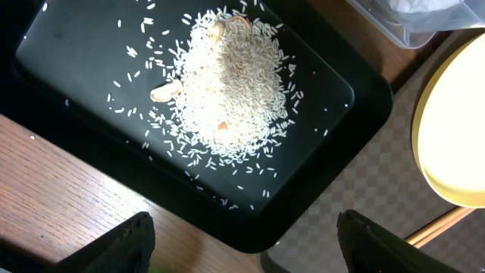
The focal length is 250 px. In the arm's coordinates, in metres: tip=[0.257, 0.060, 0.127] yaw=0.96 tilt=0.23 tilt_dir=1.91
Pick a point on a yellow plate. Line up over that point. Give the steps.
Yellow plate: at (449, 121)
Where the gripper would land: (223, 135)
Gap right in the image ≈ 0.225 m
Gap up in the image ≈ 0.010 m
Image right, in the arm's axes = (cos(yaw), sin(yaw)) = (cos(0.96), sin(0.96)) = (0.574, 0.819)
Image up, in the arm's axes = (-sin(yaw), cos(yaw)) = (-0.819, 0.574)
Move = gap right × image right + gap up × image up = 0.225 × (0.574, 0.819) + 0.010 × (-0.819, 0.574) = (0.121, 0.190) m
Goal = tip + move = (0.257, 0.060) + (0.121, 0.190) = (0.378, 0.250) m
Distance to move = √(0.121² + 0.190²) = 0.225 m
Lined up already (within 0.02 m)? 0.225 ≥ 0.02, so no
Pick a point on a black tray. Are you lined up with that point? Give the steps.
Black tray: at (70, 61)
Where the gripper would land: (223, 135)
Gap right in the image ≈ -0.120 m
Gap up in the image ≈ 0.062 m
Image right, in the arm's axes = (cos(yaw), sin(yaw)) = (cos(0.96), sin(0.96)) = (0.574, 0.819)
Image up, in the arm's axes = (-sin(yaw), cos(yaw)) = (-0.819, 0.574)
Move = gap right × image right + gap up × image up = -0.120 × (0.574, 0.819) + 0.062 × (-0.819, 0.574) = (-0.120, -0.063) m
Goal = tip + move = (0.257, 0.060) + (-0.120, -0.063) = (0.137, -0.003) m
Distance to move = √((-0.120)² + (-0.063)²) = 0.136 m
Lined up (within 0.02 m)? 0.136 ≥ 0.02, so no
